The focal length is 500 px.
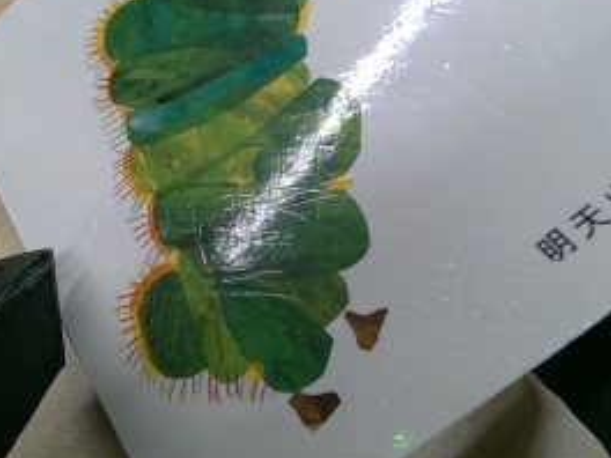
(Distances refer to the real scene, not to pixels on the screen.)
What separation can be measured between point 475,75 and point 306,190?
1.13 inches

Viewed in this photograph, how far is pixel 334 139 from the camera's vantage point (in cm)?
7.8

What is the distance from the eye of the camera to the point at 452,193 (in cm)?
7.2

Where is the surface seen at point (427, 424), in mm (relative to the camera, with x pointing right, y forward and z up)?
(16, 67, -26)

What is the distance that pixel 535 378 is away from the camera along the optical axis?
0.10m

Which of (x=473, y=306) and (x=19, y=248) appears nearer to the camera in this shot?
(x=473, y=306)

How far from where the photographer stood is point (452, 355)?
0.07 m

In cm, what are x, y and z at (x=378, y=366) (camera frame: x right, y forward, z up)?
(1.0, 7.0, -1.9)

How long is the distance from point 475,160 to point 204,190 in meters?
0.04

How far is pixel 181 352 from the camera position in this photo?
0.08 meters

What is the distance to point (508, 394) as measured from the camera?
0.10 meters

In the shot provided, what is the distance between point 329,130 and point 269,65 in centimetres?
1.6

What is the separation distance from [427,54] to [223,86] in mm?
33

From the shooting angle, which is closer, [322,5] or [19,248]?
[322,5]

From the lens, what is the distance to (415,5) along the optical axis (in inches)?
3.12

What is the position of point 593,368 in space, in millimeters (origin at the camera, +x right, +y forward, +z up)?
(42, 77, -21)

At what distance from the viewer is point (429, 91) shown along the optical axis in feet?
0.25

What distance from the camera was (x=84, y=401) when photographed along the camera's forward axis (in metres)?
0.10

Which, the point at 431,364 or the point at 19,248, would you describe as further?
the point at 19,248

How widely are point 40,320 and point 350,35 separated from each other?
0.229ft

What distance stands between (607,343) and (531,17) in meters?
0.05
